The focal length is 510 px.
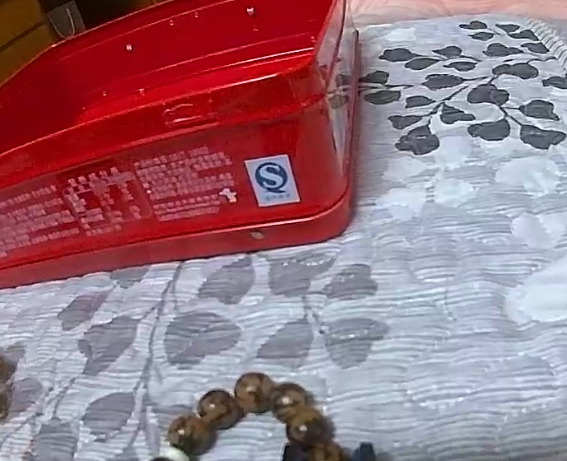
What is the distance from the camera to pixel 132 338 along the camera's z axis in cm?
17.8

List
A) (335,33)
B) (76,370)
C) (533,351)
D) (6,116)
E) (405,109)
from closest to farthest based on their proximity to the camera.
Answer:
(533,351), (76,370), (335,33), (405,109), (6,116)

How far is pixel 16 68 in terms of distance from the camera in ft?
5.125

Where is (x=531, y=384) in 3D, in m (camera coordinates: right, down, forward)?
(0.068, 0.040, 0.122)

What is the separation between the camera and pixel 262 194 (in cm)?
18.0

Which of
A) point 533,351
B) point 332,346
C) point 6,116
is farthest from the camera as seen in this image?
point 6,116

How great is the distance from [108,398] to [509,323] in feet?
0.439

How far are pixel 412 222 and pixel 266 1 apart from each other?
241 millimetres

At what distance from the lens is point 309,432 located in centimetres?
12.4

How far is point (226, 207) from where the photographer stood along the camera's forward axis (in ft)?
0.609

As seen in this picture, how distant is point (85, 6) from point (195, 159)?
2.266 meters

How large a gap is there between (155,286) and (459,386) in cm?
12.4

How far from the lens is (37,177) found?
0.604 feet

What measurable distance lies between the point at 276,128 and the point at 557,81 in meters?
0.191

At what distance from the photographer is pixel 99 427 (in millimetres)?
150

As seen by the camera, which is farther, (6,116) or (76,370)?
(6,116)

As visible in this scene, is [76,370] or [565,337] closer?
[565,337]

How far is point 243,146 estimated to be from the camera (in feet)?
0.553

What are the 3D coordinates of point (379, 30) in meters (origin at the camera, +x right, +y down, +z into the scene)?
(0.070, -0.159, 0.370)

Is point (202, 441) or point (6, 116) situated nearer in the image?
point (202, 441)

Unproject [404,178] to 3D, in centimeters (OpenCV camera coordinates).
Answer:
(5.1, -2.3, 21.0)

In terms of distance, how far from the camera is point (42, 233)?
20.4 centimetres
